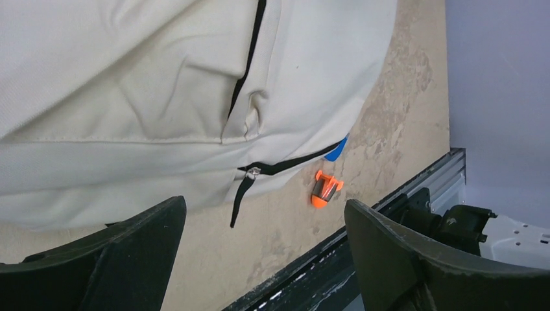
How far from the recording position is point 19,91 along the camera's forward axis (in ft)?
0.424

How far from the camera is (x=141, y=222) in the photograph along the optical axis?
102 millimetres

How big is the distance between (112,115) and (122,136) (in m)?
0.014

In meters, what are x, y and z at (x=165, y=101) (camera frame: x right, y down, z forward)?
(-0.070, -0.034, 0.172)

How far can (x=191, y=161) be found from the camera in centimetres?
20.7

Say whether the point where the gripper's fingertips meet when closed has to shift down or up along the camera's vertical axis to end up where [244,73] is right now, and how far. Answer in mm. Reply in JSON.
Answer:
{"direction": "up", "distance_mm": 79}

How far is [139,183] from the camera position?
204 millimetres

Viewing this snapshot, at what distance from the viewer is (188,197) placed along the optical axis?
0.810 ft

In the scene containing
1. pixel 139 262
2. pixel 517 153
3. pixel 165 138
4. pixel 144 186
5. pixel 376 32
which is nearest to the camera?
pixel 139 262

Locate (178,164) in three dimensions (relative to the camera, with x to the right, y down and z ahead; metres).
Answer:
(-0.072, 0.006, 0.203)

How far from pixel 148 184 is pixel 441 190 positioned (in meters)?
0.648

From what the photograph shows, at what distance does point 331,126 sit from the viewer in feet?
1.095

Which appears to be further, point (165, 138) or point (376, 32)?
point (376, 32)

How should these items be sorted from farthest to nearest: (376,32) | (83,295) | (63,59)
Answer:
(376,32) → (63,59) → (83,295)

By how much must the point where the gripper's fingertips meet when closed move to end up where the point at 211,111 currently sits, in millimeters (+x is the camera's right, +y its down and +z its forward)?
(-39, -55, 43)

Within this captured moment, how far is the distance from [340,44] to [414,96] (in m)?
0.339

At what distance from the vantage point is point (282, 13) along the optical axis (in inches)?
8.22

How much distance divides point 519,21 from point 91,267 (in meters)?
0.746

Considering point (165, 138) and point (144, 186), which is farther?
point (144, 186)

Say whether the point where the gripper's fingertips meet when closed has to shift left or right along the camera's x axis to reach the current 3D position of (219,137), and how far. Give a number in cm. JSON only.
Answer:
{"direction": "left", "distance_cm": 3.7}

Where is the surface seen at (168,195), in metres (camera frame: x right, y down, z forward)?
(-0.091, 0.033, 0.232)

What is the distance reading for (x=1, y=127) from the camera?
0.420ft

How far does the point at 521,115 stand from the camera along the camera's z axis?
0.579 m

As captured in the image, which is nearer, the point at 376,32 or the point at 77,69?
the point at 77,69

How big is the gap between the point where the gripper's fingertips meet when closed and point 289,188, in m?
0.231

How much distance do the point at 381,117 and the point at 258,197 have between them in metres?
0.271

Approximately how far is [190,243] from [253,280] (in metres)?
0.107
